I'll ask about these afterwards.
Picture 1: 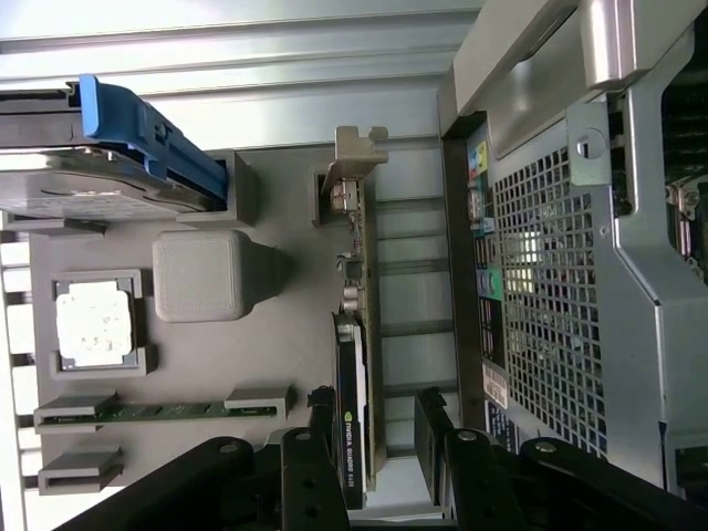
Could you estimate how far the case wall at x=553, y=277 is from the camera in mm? It's 168 mm away.
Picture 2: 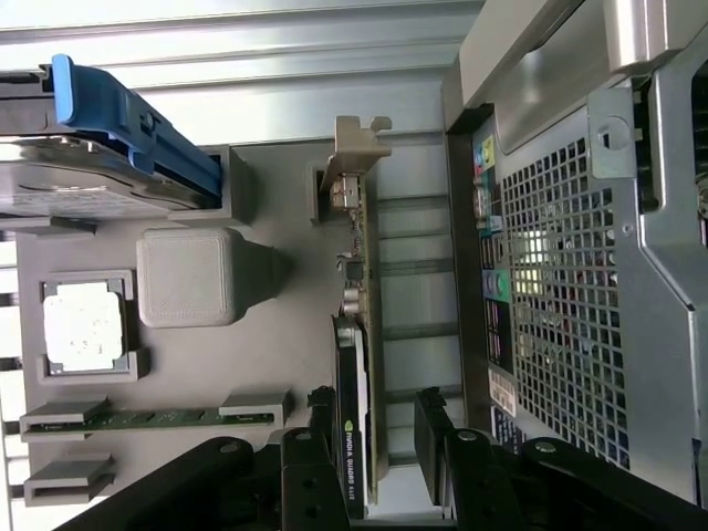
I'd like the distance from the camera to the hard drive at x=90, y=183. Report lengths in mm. Looks like 149 mm.
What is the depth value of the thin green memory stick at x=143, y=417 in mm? Estimated at 251 mm.
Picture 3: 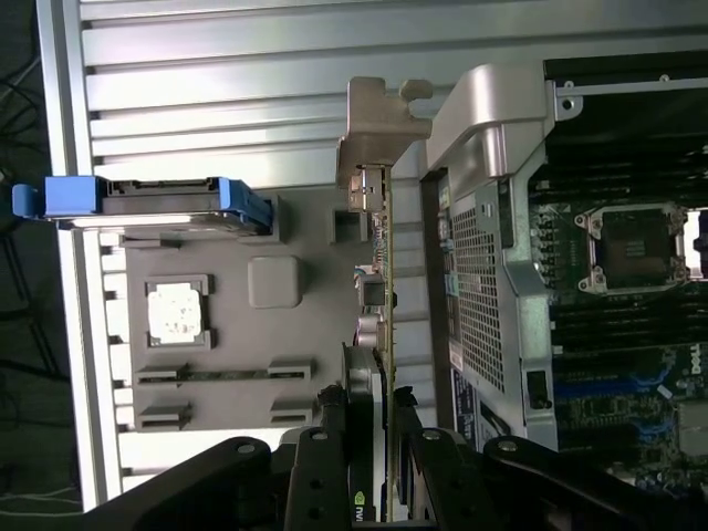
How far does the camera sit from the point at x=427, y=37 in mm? Looks like 385 mm.
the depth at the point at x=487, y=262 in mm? 259 mm.
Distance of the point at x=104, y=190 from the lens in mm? Estimated at 231 mm.
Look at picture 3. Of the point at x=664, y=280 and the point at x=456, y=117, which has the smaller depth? Looks like the point at x=456, y=117.
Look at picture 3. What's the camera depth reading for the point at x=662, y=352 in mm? I'd say 375 mm.
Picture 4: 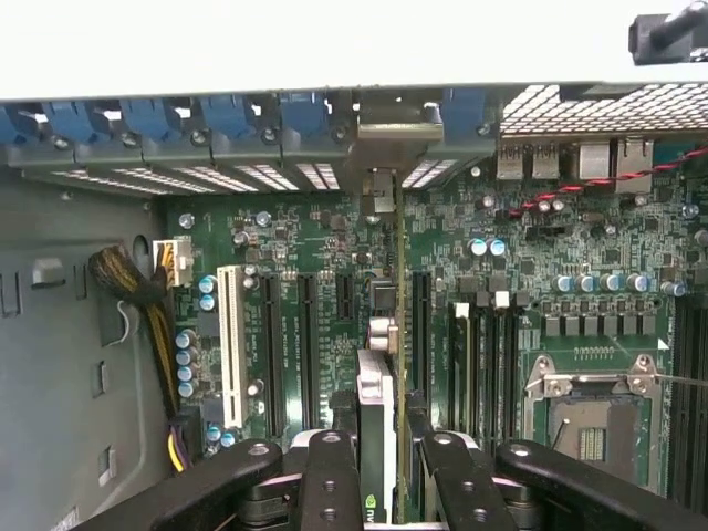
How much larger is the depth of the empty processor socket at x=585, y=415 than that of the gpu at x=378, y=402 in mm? About 107 mm.
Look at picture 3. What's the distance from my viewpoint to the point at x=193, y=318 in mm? The camera is 366 mm from the point at x=193, y=318.
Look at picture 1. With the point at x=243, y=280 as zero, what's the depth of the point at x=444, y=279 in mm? Just about 144 mm.
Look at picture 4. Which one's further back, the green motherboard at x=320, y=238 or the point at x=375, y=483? the green motherboard at x=320, y=238
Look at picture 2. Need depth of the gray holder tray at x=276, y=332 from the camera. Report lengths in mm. Maybe 265 mm.
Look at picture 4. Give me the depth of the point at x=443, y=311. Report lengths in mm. Somewhere near 238 mm.
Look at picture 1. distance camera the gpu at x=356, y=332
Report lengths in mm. Roughly 201 mm from the viewpoint.
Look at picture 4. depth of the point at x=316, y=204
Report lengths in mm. Around 234 mm.
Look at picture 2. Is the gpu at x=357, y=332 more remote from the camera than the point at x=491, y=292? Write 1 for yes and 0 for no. 0
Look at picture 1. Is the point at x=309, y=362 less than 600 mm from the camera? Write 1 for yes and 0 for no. 1
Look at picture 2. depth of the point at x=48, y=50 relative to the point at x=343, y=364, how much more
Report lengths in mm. by 79 mm
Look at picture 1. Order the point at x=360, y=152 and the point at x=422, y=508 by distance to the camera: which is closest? The point at x=360, y=152 sits closer.
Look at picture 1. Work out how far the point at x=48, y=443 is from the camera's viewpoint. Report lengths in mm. 274 mm, roughly.
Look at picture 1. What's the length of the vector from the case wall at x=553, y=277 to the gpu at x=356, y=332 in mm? I'd say 87 mm.
